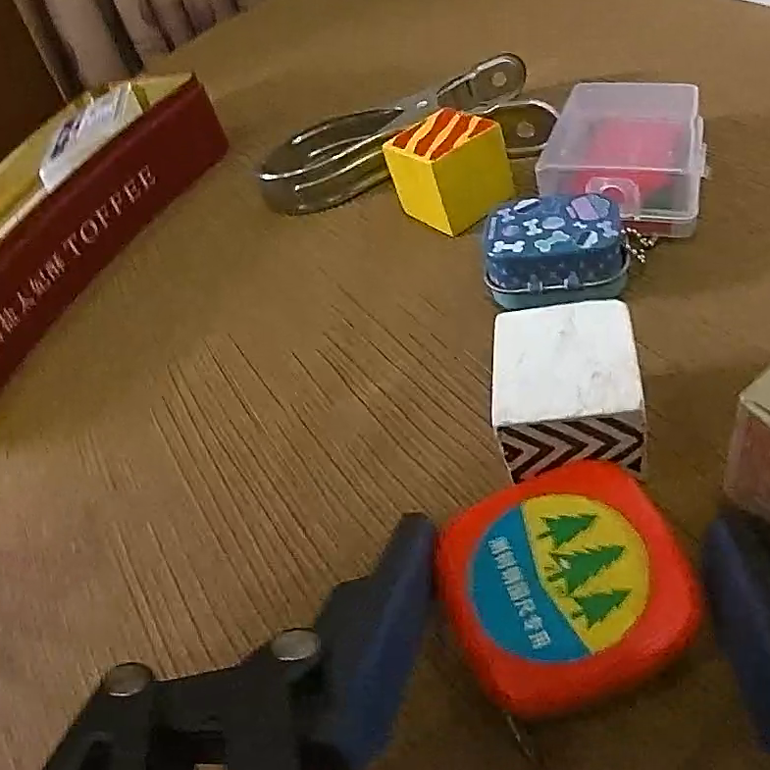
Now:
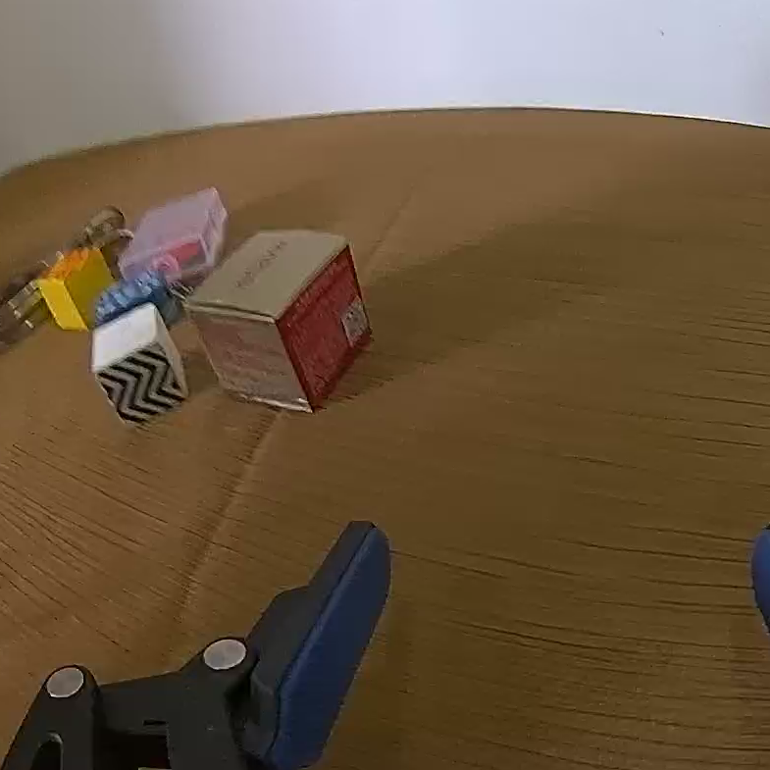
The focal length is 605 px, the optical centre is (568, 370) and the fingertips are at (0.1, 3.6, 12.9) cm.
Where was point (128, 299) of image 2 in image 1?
[552, 240]
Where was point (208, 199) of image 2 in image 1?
[688, 107]
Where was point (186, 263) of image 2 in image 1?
[652, 200]
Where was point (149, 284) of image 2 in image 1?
[593, 225]
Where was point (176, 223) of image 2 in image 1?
[637, 131]
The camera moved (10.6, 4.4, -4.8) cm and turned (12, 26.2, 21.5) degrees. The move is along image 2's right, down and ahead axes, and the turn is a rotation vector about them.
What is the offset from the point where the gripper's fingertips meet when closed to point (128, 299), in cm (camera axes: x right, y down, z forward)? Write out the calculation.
Match in image 1: (552, 240)
Lens distortion: too large to triangulate
Estimated depth ≈ 19.9 cm
Right of the camera ≈ -18.1 cm
Down from the camera ≈ -2.9 cm
From the fingertips = (right, down, depth) - fingertips = (-18.1, -2.9, 19.9) - (0.1, 3.6, 12.9) = (-18.2, -6.5, 7.0) cm
Would the fingertips close on that exact spot? no
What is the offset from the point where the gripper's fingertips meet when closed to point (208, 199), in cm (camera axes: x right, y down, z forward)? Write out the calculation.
Match in image 1: (688, 107)
Lens distortion: too large to triangulate
Estimated depth ≈ 25.7 cm
Right of the camera ≈ -18.2 cm
Down from the camera ≈ -8.7 cm
From the fingertips = (right, down, depth) - fingertips = (-18.2, -8.7, 25.7) - (0.1, 3.6, 12.9) = (-18.3, -12.3, 12.8) cm
Would the fingertips close on that exact spot? no
